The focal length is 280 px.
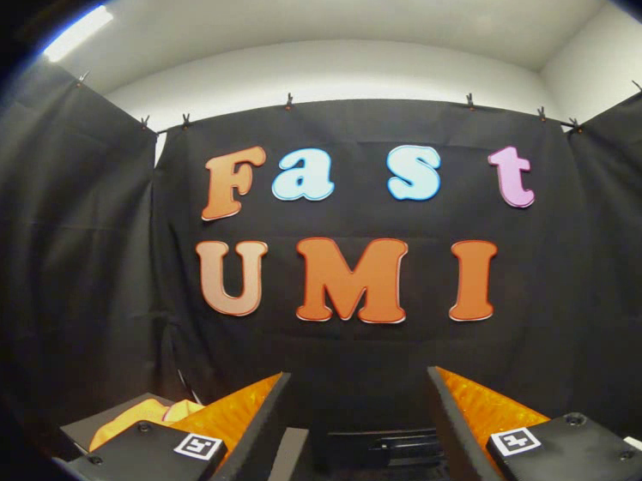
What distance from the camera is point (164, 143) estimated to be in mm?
1182

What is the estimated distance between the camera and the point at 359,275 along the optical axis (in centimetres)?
94.2

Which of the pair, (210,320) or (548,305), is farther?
(210,320)

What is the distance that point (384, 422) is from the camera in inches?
33.46

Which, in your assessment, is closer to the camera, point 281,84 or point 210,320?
point 210,320

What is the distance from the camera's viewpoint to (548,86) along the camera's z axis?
118.1 centimetres

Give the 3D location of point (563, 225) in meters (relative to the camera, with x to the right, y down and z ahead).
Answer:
(0.974, -0.088, 0.801)

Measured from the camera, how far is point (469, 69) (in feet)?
4.024

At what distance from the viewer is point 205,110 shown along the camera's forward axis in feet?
4.261

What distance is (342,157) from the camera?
1.037 m

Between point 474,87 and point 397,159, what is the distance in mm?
924

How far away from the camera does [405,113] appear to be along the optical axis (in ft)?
3.399

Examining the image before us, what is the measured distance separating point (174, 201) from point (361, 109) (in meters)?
0.949

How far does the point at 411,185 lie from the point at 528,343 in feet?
2.767

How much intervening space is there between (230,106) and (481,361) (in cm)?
180.2

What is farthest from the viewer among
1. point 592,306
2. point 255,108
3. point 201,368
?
point 255,108

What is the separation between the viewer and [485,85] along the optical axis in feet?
3.907

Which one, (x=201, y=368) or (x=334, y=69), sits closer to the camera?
(x=201, y=368)

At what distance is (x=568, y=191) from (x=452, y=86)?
919mm

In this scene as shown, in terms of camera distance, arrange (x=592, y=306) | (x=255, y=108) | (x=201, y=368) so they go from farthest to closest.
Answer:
(x=255, y=108), (x=201, y=368), (x=592, y=306)

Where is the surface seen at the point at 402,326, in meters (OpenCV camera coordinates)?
(0.276, 0.343, 0.890)

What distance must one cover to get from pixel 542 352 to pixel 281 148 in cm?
144.0

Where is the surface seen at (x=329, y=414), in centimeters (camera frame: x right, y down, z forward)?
(0.3, 80.8, 91.2)
